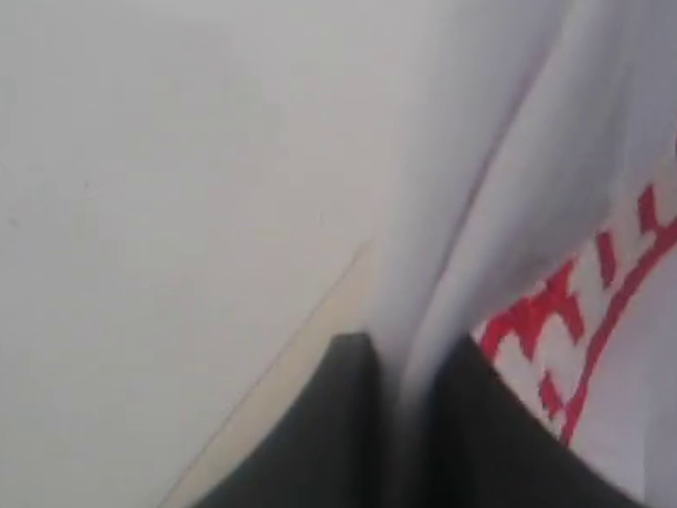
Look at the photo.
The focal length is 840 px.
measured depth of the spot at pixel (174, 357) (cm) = 62
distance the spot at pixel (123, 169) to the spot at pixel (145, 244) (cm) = 6
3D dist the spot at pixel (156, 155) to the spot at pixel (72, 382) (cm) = 17
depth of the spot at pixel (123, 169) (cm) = 58
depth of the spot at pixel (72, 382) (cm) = 61
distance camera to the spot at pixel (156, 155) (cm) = 59
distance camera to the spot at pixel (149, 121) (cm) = 58
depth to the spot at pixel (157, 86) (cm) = 58
